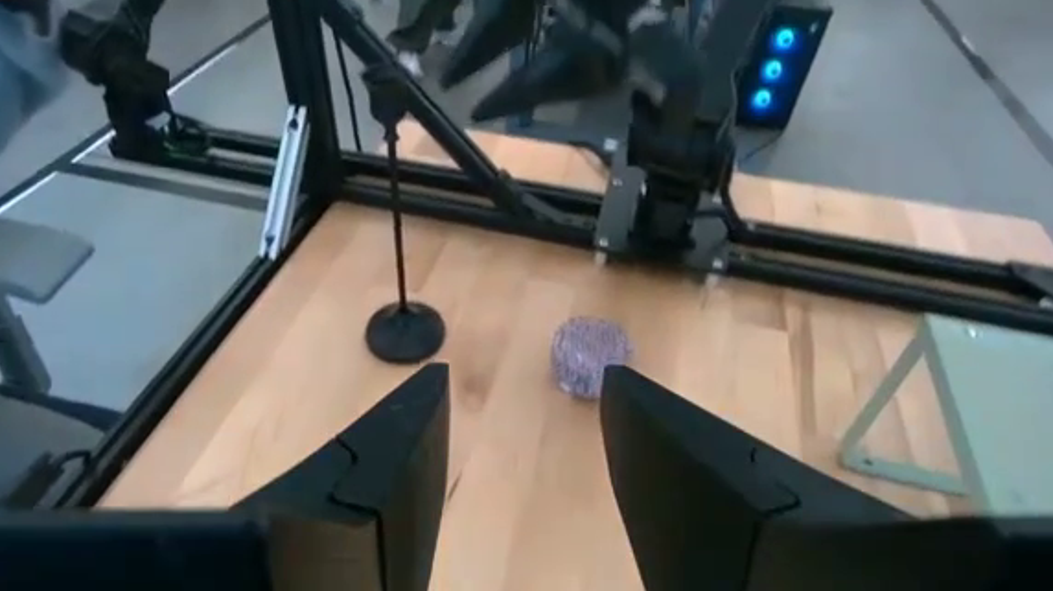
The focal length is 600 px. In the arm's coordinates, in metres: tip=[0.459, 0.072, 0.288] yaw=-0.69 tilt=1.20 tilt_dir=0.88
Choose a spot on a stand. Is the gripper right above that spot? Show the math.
Stand: pixel (407, 326)
Going straight down, the gripper lands: below the image
Gap right in the image: about -0.069 m
Gap up in the image: about 0.291 m
Image right, in the arm's axes = (cos(yaw), sin(yaw)) = (cos(-0.69), sin(-0.69)) = (0.771, -0.637)
Image up, in the arm's axes = (-sin(yaw), cos(yaw)) = (0.637, 0.771)
Move = gap right * image right + gap up * image up = -0.069 * (0.771, -0.637) + 0.291 * (0.637, 0.771) = (0.132, 0.268) m
New position = tip + move = (0.459, 0.072) + (0.132, 0.268) = (0.591, 0.340) m
Length of the move = sqrt(0.132^2 + 0.268^2) = 0.299 m
Lined up (within 0.02 m)? 0.299 >= 0.02, so no
